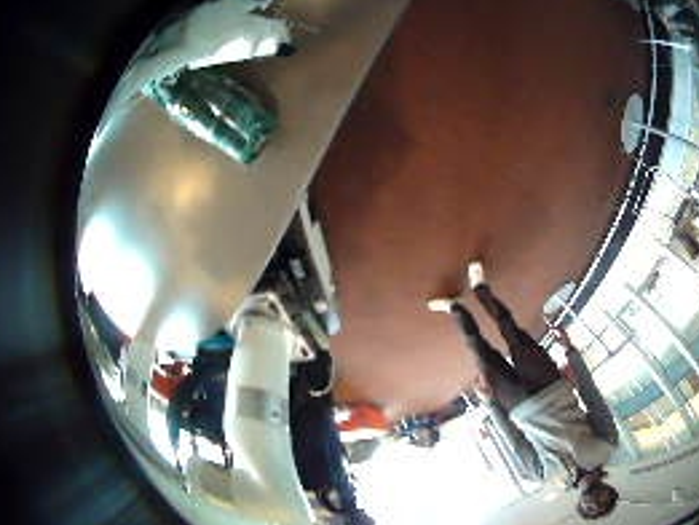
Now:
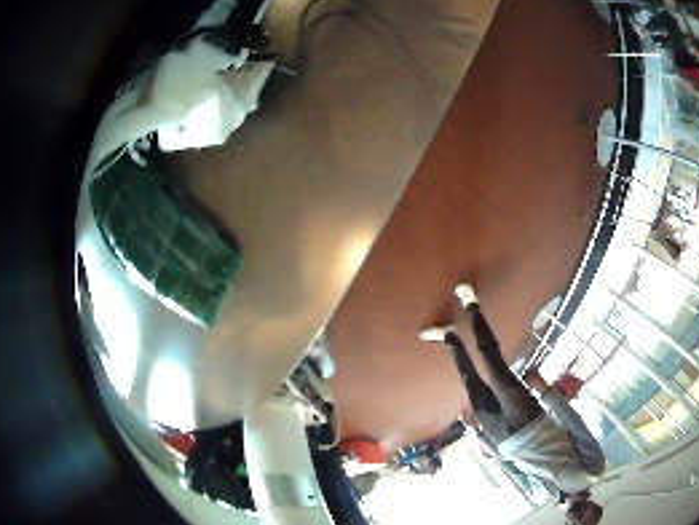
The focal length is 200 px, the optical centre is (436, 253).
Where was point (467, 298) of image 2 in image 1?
[476, 278]
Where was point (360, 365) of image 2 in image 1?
[365, 328]
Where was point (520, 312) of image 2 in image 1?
[533, 293]
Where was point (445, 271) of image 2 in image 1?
[458, 244]
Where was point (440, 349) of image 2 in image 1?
[446, 321]
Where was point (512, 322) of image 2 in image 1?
[523, 303]
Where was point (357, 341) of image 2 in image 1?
[367, 304]
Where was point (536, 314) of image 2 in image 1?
[548, 298]
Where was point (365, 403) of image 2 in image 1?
[371, 367]
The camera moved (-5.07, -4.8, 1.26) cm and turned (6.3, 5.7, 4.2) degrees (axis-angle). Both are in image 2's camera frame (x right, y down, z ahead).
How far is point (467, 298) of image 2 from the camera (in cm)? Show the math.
Same point in image 1: (476, 278)
Lens distortion: small
Without the rotation = (476, 278) rotated by (-6.3, -5.7, -4.2) degrees = (459, 298)
Shift in x = 459 − 467 = -8 px, too small to triangulate
Estimated depth ≈ 130.2 cm
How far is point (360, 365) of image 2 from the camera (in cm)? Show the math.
Same point in image 1: (365, 328)
Lens distortion: too large to triangulate
Estimated depth ≈ 127.2 cm
